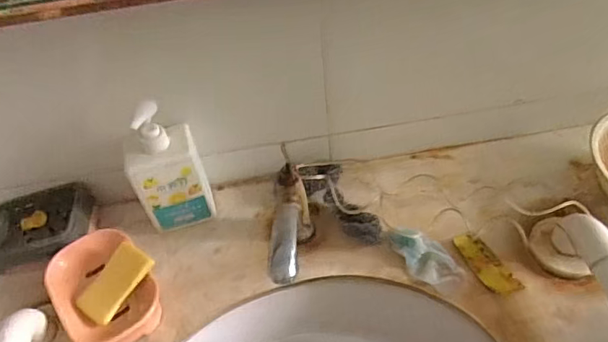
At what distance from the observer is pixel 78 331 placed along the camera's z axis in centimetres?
52.3

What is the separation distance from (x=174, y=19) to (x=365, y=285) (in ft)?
2.138

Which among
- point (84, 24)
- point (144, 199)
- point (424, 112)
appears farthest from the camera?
point (424, 112)

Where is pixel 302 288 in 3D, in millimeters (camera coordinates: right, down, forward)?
(-1, 140, 599)

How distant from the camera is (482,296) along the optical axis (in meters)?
0.550

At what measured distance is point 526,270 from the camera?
0.570 metres

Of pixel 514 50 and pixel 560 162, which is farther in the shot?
pixel 514 50

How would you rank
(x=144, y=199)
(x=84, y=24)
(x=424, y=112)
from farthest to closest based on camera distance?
1. (x=424, y=112)
2. (x=84, y=24)
3. (x=144, y=199)

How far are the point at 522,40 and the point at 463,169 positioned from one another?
0.613m

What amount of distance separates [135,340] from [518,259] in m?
0.440

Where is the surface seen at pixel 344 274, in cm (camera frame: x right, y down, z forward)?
(4.7, 12.2, 59.2)

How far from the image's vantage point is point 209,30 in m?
1.022

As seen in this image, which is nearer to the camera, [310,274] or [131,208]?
[310,274]

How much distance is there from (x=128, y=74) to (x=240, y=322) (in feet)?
1.833

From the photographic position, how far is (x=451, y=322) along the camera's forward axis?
0.589 metres

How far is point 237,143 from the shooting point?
1102mm

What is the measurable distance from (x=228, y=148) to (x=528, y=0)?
0.730 metres

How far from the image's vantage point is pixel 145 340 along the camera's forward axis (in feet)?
1.803

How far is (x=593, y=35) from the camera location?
102.6 centimetres

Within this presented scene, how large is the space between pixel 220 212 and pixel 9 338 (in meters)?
0.267

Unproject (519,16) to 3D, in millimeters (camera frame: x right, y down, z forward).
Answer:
(483, -347, 1129)

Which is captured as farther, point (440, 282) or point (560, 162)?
point (560, 162)

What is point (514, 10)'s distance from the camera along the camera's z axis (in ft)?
3.708
